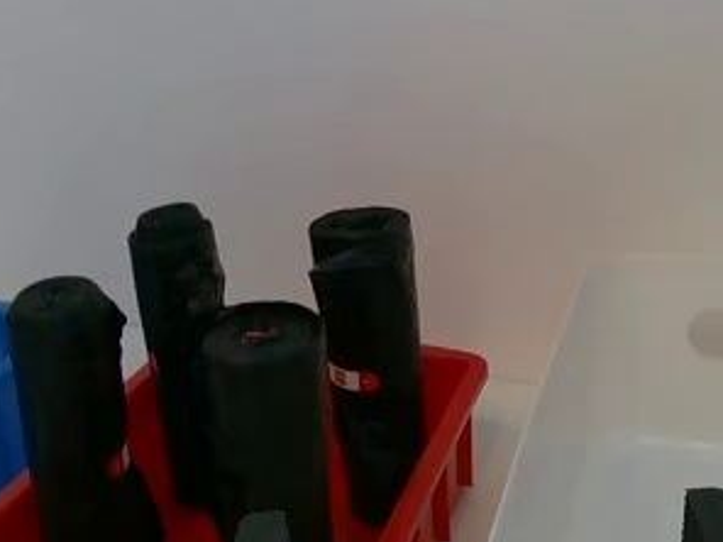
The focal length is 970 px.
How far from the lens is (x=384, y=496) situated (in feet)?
1.58

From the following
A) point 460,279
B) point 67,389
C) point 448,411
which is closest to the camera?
point 67,389

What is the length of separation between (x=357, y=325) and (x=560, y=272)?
18.9cm

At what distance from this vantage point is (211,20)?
60.0cm

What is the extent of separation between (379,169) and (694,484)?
0.26m

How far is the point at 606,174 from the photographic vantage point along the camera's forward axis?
1.795 ft

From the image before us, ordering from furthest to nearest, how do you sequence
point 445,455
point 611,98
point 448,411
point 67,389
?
point 611,98, point 448,411, point 445,455, point 67,389

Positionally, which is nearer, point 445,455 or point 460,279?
point 445,455

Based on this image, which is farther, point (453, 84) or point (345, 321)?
point (453, 84)

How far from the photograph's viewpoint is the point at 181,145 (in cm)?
64.8

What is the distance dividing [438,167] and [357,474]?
7.88 inches

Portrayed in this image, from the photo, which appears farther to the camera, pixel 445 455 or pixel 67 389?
pixel 445 455

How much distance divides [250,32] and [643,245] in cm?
27.1

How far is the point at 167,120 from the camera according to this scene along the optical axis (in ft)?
2.11

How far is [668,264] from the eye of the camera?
20.18 inches

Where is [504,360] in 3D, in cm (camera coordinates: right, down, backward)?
(9.4, 5.8, -62.8)

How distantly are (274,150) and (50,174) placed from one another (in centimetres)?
17.9

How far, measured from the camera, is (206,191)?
0.66m

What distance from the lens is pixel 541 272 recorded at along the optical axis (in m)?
0.59

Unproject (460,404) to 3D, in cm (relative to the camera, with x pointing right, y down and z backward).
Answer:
(5.0, 6.6, -47.9)

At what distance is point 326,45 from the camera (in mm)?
580

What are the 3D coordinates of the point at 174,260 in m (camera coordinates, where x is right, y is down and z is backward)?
(-0.086, -0.006, -0.462)

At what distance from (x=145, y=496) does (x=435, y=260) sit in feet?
0.82
